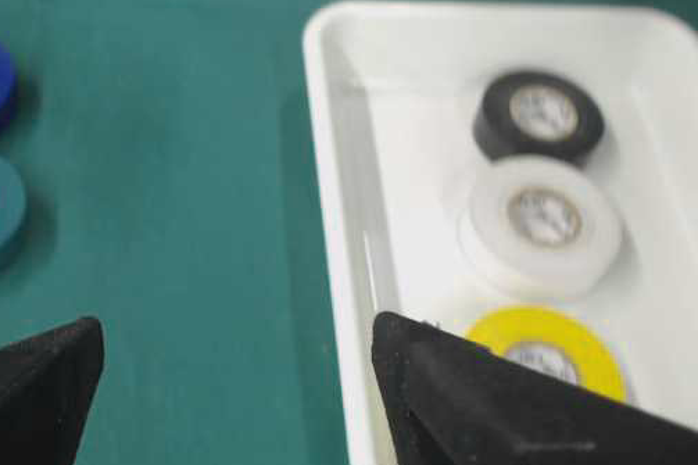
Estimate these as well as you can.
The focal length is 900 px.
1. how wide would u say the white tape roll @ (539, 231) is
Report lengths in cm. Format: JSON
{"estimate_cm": 7.5}
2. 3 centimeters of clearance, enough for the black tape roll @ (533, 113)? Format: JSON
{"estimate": false}
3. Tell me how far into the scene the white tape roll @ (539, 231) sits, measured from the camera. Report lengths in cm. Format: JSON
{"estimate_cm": 45.5}
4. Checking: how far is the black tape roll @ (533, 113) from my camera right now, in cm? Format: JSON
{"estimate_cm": 48.6}
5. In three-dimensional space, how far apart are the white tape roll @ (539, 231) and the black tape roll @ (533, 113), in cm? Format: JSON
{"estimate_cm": 7.4}
